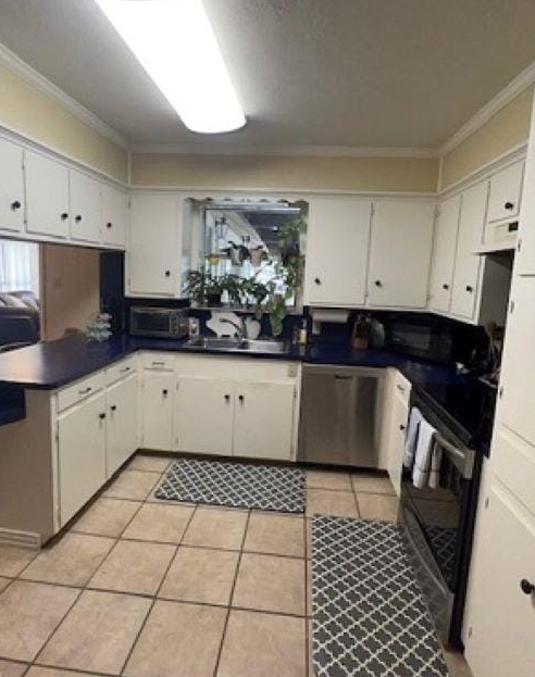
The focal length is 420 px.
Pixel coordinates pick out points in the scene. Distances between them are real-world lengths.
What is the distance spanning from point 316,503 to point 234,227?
2.44 meters

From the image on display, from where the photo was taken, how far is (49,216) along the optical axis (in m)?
2.46

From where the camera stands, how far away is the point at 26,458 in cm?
220

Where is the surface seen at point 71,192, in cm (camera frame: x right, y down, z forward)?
(-124, -92, 264)

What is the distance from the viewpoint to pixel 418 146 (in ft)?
10.2

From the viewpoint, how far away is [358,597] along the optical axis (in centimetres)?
203

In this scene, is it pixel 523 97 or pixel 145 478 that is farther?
pixel 145 478

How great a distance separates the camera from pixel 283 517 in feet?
8.73

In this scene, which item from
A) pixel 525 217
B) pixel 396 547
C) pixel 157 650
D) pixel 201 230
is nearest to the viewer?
pixel 525 217

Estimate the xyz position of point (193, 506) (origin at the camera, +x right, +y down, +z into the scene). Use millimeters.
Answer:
(-472, 1063, 2718)

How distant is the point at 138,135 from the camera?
3152 mm

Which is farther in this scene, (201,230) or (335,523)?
(201,230)

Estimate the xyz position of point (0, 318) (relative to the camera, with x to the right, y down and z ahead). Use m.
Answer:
(-2.77, -0.21, 4.37)

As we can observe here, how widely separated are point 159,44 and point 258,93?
793 mm

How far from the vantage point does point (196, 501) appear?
2.77m

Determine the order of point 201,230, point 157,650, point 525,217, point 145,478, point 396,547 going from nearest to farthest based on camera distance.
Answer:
1. point 525,217
2. point 157,650
3. point 396,547
4. point 145,478
5. point 201,230

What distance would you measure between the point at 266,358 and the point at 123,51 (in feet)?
6.60

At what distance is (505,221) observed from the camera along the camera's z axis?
2.10m

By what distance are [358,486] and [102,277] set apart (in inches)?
104

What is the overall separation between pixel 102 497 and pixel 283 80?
2.70 m

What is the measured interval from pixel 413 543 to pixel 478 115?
2.43 metres

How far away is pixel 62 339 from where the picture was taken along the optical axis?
3388 mm

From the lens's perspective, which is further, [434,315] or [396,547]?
[434,315]
